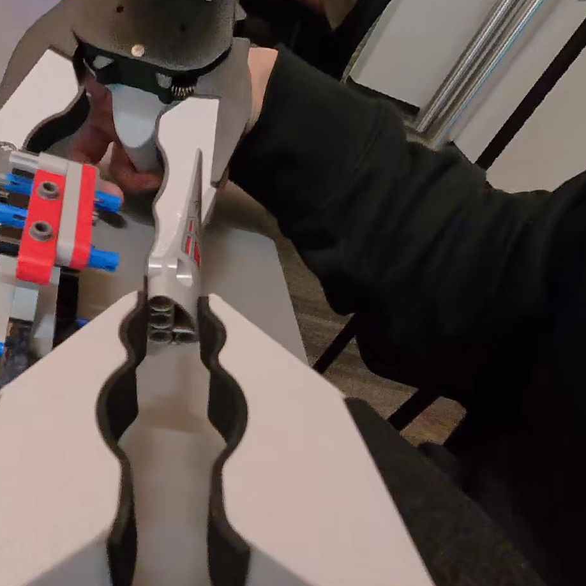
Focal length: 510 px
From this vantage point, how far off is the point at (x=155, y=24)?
23.4 cm
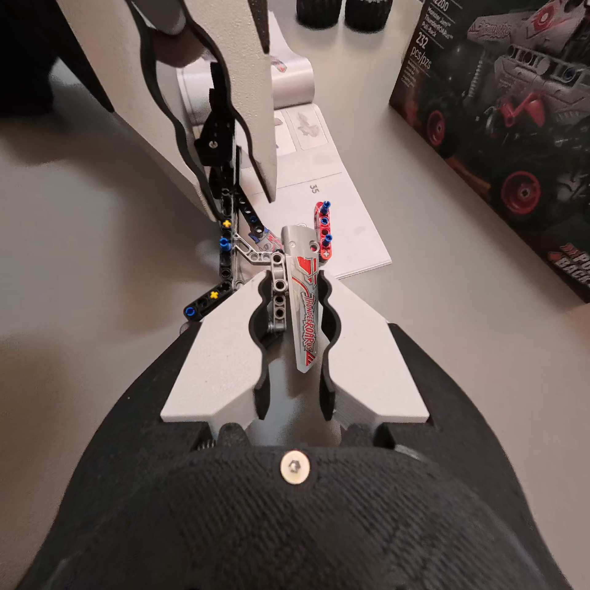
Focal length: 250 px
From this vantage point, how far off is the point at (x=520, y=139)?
18.5 cm
